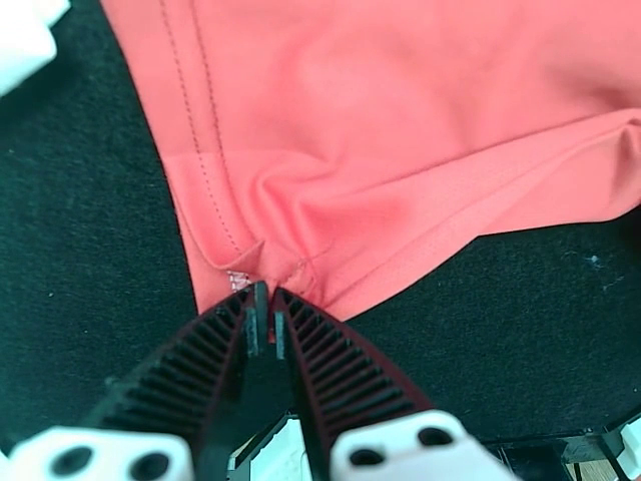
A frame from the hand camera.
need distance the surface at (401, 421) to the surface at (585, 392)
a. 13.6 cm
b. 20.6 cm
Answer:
b
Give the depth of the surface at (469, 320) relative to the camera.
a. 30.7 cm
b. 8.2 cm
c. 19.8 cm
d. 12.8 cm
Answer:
c
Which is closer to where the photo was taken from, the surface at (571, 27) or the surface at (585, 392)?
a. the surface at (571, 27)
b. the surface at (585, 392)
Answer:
a
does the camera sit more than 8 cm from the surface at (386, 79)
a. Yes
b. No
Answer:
a
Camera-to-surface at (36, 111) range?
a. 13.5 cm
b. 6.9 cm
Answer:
a
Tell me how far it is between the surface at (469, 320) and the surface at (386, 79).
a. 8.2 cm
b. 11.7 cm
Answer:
b
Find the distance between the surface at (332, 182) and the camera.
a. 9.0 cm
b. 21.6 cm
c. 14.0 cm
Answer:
c
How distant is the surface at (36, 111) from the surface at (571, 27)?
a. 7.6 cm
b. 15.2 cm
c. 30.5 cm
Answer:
b
